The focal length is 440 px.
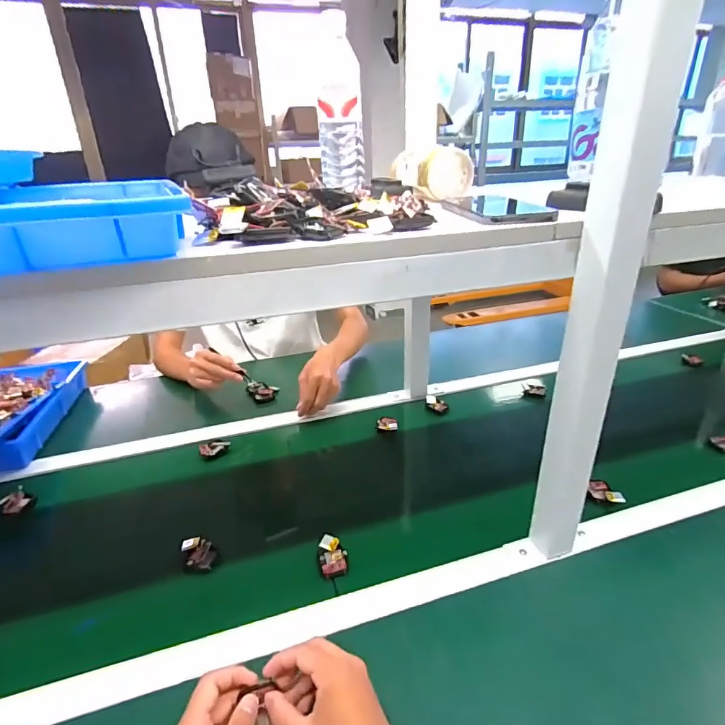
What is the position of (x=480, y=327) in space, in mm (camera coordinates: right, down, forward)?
(685, -203, 2586)

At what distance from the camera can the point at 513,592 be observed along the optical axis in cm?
51.0

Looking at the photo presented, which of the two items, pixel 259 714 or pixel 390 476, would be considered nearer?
pixel 259 714

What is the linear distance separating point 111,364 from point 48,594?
1.423 metres

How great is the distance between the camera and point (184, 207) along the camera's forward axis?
1.065ft

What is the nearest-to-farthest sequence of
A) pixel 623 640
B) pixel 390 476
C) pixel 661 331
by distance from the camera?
pixel 623 640 → pixel 390 476 → pixel 661 331

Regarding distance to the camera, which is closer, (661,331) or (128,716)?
(128,716)

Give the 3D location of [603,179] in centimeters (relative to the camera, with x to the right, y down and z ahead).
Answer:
(21.5, -16.3, 39.6)

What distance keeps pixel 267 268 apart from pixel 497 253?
21.7 centimetres

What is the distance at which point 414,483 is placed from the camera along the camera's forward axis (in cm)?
103.2

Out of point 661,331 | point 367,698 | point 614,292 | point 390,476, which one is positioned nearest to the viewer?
point 367,698

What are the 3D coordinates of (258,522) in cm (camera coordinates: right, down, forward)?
(-29.7, 45.7, 126.7)

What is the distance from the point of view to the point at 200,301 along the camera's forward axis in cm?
38.4

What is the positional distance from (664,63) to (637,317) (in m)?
1.465

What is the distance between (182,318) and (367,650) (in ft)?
1.300

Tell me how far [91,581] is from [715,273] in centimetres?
197.5

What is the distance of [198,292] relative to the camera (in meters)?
0.382

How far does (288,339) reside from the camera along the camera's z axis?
45.67 inches

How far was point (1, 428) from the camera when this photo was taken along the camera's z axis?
70.8 cm

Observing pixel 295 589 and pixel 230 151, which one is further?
pixel 230 151

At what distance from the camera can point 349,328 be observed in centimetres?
104.1

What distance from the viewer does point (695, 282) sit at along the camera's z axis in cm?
149.0

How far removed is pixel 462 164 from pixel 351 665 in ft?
1.894
